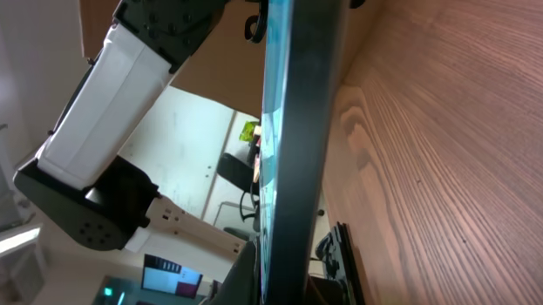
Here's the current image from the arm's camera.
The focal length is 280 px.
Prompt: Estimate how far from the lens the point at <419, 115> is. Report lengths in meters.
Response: 0.431

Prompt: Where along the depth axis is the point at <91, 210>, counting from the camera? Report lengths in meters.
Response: 0.298

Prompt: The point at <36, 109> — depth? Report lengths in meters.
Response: 2.614

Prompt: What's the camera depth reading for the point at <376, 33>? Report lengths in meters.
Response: 0.659

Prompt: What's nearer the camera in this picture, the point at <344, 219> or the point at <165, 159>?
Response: point at <344, 219>

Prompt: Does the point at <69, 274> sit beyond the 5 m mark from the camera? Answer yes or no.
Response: no

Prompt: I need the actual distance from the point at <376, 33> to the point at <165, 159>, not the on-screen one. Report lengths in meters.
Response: 2.865

